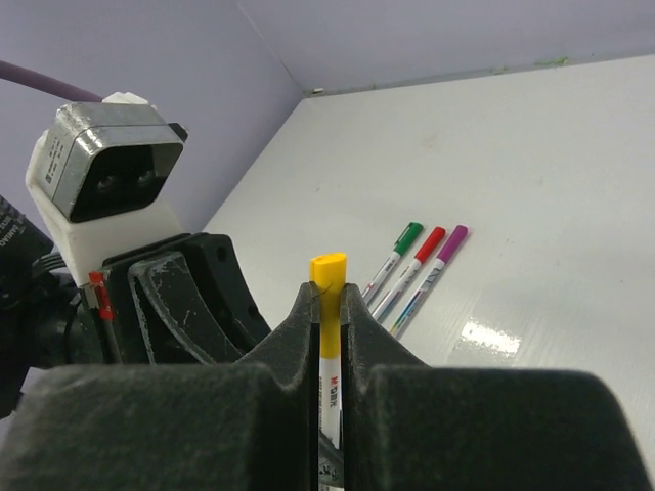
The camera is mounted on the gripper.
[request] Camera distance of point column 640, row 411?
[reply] 25.0 centimetres.
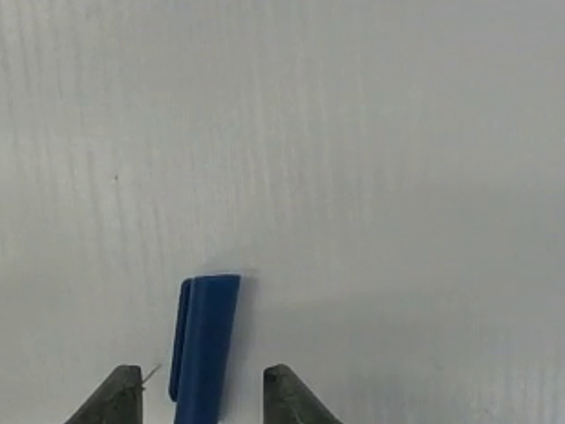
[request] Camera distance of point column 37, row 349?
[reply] 18.1 centimetres.
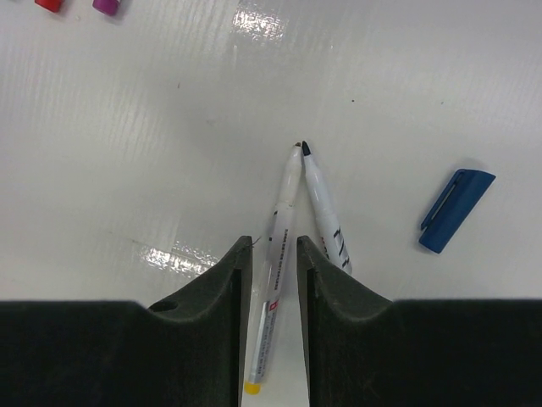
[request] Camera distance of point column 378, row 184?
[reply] 15.7 centimetres.
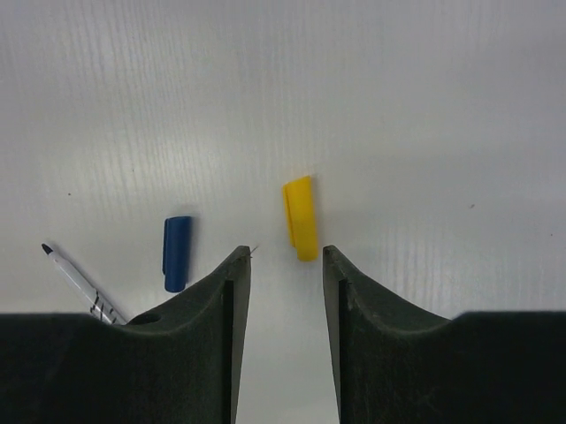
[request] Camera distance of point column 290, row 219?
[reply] 17.0 centimetres.
